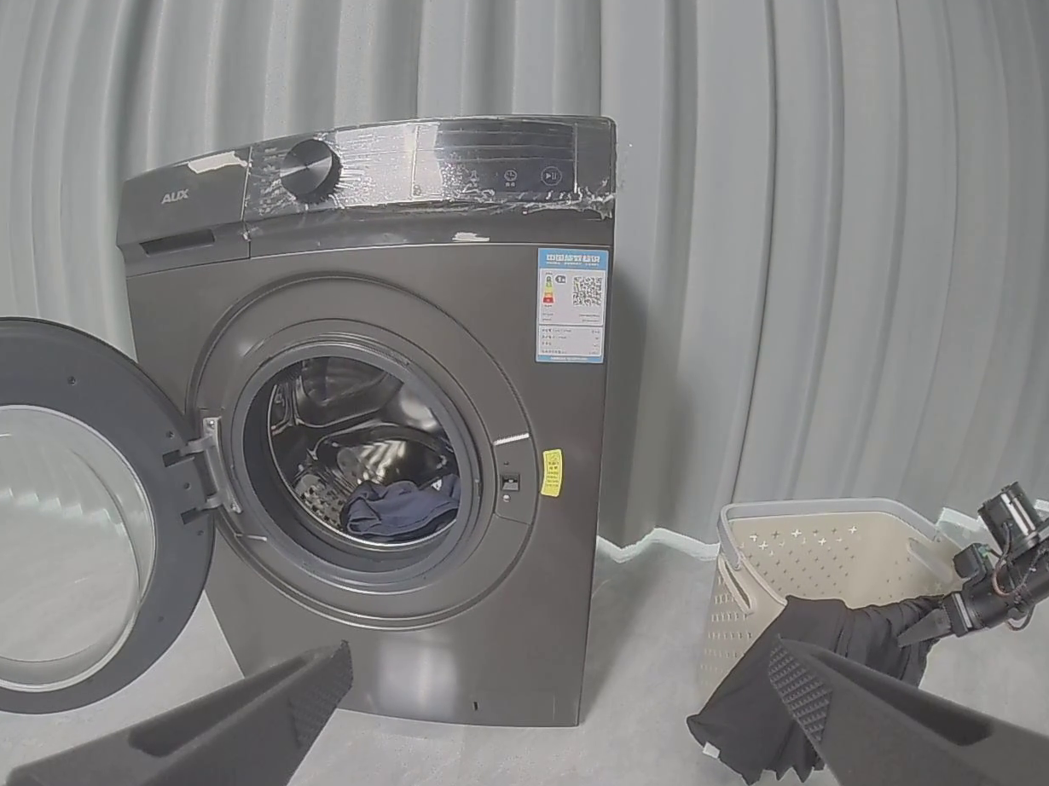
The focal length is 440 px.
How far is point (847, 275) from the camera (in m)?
0.96
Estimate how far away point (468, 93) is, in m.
0.77
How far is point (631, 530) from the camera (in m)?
1.13
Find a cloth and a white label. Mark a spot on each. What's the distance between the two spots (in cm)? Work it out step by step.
Cloth: at (748, 725), depth ≈ 46.7 cm
White label: at (571, 288), depth ≈ 41.4 cm
Difference in the image plane ≈ 56.1 cm
Depth difference = 46.7 - 41.4 = 5.3 cm
Distance = √(difference in the image plane² + depth difference²) = √(56.1² + 5.3²) = 56.3 cm
